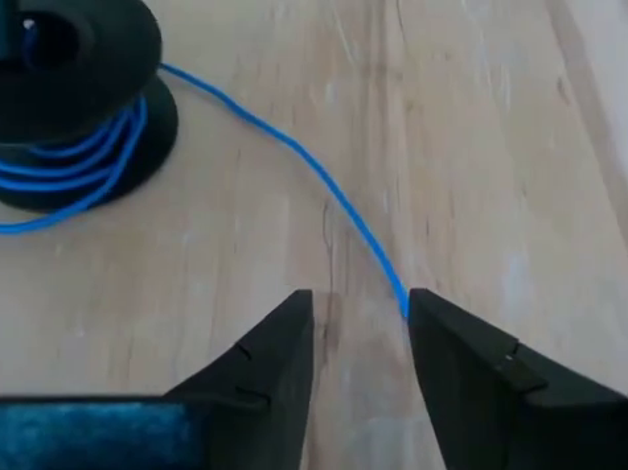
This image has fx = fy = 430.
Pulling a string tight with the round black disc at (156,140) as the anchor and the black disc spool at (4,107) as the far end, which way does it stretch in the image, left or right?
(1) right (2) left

2

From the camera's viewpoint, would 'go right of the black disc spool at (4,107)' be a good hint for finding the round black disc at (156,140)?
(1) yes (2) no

1

